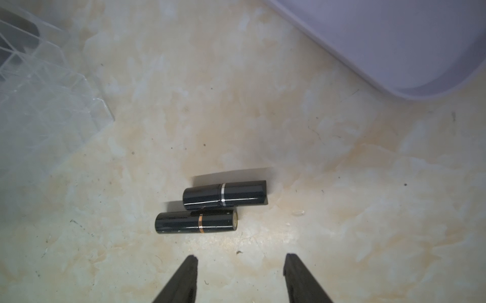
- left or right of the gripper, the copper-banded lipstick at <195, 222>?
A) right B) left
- B) left
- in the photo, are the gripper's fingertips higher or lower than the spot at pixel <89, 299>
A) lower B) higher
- B) higher
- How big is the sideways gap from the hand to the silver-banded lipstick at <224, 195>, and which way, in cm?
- left: 1.4 centimeters
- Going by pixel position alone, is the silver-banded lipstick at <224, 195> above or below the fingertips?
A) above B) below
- A) above
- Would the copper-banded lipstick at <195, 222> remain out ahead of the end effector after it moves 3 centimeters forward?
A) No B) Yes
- B) Yes
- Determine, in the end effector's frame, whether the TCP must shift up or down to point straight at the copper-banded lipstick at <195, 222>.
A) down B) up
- A) down
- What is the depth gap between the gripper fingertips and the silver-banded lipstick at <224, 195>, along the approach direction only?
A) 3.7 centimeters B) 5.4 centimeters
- B) 5.4 centimeters
